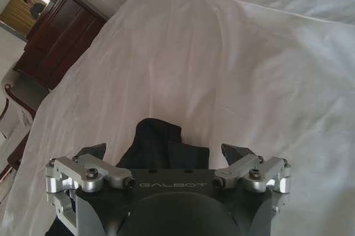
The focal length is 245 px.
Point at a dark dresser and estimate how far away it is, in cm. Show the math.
Pixel: (63, 35)
Endpoints: (29, 75), (87, 4)
Apparent span = sqrt((87 - 29)**2 + (75 - 4)**2) = 92 px
Real span ~ 112.9 cm
Distance = focal length * real span / apparent span = 245 * 112.9 / 92 = 300.7 cm
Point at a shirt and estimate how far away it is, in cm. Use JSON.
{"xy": [165, 143], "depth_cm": 46.1}
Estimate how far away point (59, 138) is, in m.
0.970
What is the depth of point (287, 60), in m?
0.352
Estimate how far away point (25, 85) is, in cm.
302.0
